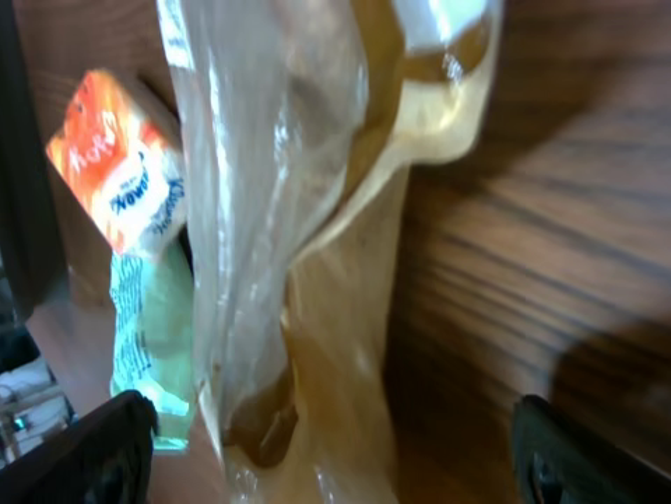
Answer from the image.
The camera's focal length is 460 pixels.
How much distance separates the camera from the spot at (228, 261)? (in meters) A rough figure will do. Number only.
0.08
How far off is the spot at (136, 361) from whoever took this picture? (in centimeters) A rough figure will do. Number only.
17
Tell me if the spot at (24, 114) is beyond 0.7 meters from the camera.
Nope
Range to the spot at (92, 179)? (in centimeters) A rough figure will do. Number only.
18
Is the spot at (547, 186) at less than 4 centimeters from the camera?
Nope
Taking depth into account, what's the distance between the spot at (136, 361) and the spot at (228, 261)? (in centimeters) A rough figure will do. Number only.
12
